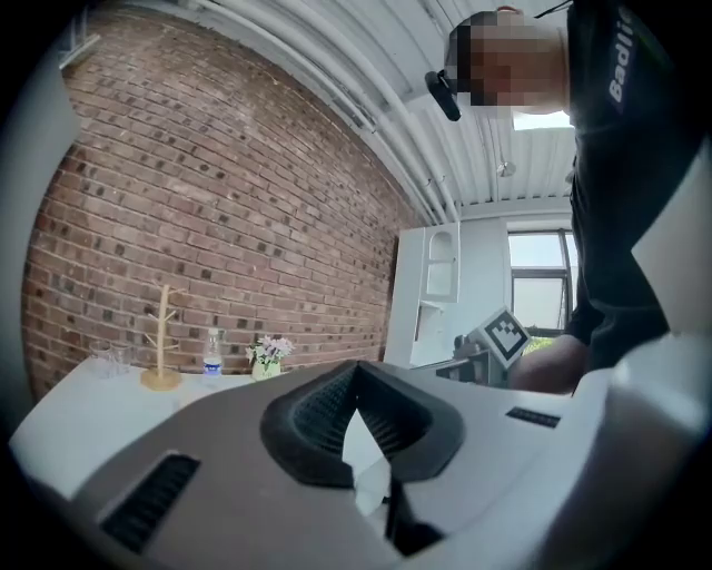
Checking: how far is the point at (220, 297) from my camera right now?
57.4 centimeters
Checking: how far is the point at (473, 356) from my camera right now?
17.3 centimeters
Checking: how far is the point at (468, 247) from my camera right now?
213.8 centimeters
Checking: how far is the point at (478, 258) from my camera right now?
203.1 centimeters
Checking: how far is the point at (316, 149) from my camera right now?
89.8 centimeters
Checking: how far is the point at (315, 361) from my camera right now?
91.9 centimeters
